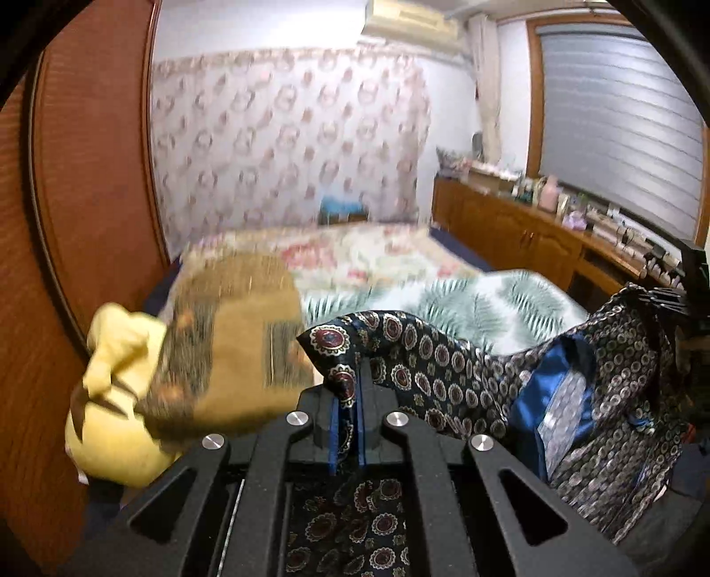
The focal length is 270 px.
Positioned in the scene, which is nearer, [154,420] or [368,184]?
[154,420]

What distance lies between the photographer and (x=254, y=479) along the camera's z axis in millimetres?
51

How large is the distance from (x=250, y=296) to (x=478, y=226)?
1.955 m

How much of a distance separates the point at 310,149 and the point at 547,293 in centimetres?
192.8

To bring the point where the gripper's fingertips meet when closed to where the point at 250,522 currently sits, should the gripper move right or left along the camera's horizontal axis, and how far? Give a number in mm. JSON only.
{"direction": "left", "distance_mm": 19}

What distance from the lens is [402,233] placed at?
1.505 meters

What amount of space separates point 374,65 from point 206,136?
1415 millimetres

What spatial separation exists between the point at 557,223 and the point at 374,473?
1747mm

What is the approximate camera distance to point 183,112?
4.582 ft

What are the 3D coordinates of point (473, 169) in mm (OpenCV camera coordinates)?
(962, -983, 1775)

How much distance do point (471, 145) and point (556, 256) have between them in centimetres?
151.7

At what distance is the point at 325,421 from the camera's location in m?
0.077

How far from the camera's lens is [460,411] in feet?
0.471

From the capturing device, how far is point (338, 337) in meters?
0.103

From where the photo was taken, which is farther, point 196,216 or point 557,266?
point 196,216

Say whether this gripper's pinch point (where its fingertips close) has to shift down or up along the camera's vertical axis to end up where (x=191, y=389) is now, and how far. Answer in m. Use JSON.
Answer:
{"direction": "down", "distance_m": 0.053}

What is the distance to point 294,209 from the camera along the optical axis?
2.065m

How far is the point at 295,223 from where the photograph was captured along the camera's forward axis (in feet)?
6.954

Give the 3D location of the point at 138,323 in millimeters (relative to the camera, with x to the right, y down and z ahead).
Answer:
(-426, 53, 437)

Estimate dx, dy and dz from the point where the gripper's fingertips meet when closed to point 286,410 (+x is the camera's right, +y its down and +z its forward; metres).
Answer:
(-0.049, 0.055, 0.072)

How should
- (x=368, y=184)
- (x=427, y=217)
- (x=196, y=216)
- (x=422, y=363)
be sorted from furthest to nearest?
(x=427, y=217)
(x=368, y=184)
(x=196, y=216)
(x=422, y=363)

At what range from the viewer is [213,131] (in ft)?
5.126

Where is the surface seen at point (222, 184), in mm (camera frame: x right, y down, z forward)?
(-947, -855, 1789)

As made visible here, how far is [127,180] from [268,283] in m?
0.871

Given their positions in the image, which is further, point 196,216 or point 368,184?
point 368,184

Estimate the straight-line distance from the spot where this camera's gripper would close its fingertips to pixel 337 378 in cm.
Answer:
3.9

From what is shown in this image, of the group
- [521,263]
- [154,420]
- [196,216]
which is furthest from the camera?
[196,216]
